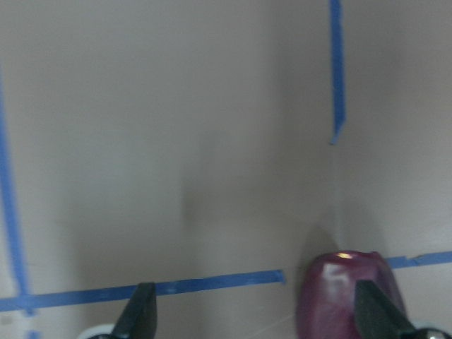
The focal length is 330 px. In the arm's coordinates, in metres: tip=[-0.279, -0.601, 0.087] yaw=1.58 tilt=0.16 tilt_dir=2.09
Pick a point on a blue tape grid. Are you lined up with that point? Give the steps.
Blue tape grid: at (336, 18)
Going straight down, the gripper lands at: (228, 242)
Offset right in the image ≈ 0.085 m
Offset up in the image ≈ 0.168 m
Image right, in the arm's axes = (cos(yaw), sin(yaw)) = (cos(1.58), sin(1.58)) = (-0.009, 1.000)
Image up, in the arm's axes = (-sin(yaw), cos(yaw)) = (-1.000, -0.009)
Move = offset right × image right + offset up × image up = 0.085 × (-0.009, 1.000) + 0.168 × (-1.000, -0.009) = (-0.169, 0.083) m
New position = tip + move = (-0.279, -0.601) + (-0.169, 0.083) = (-0.448, -0.518) m
Length of the move = √((-0.169)² + 0.083²) = 0.188 m
Lined up (within 0.02 m)? 0.188 ≥ 0.02, so no
